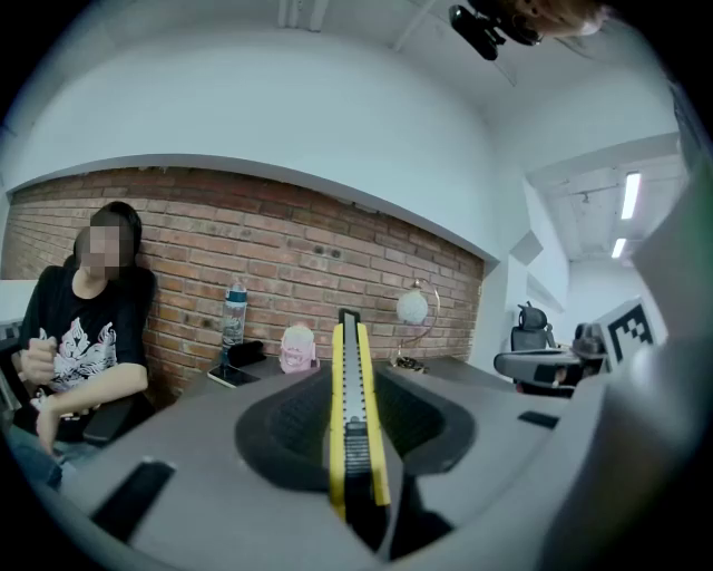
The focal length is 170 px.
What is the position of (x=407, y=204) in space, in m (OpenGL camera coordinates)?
(0.214, 0.320, -0.619)

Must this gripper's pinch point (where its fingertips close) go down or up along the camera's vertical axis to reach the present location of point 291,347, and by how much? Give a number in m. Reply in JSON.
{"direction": "down", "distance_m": 0.135}

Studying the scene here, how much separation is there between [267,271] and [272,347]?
0.288 m

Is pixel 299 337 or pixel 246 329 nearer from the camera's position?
pixel 299 337

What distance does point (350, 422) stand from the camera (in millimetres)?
81

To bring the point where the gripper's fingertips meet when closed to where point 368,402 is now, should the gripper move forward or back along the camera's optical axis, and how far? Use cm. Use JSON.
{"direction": "back", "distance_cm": 1.8}

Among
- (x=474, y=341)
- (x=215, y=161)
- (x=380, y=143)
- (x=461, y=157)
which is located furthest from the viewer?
(x=474, y=341)

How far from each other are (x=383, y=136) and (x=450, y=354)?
3.999ft

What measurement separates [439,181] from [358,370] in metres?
0.905

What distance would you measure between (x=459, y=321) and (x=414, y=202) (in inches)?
30.21

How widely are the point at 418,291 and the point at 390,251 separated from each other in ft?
0.727

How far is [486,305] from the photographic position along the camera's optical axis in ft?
3.153

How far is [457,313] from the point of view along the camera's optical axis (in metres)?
0.926

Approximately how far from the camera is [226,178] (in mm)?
497

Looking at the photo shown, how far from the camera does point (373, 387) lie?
98 mm

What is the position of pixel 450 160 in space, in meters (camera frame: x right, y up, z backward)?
(0.533, 0.686, -0.722)

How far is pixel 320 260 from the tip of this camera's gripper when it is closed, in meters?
0.571

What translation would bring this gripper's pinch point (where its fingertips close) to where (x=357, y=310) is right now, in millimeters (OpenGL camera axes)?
(6, -57, -590)

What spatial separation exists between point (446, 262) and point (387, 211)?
18.85 inches

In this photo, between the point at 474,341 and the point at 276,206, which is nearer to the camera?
the point at 276,206

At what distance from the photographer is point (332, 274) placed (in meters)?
0.662

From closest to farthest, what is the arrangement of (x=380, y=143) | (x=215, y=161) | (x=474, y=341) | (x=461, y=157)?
(x=215, y=161) < (x=380, y=143) < (x=461, y=157) < (x=474, y=341)

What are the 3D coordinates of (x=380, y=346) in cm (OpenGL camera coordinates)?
(12.4, -28.7, -74.4)

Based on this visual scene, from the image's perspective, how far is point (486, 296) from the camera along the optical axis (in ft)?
3.181

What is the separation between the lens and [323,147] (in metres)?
0.493

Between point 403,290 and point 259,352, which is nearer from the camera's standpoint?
point 259,352

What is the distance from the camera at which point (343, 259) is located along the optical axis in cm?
67.6
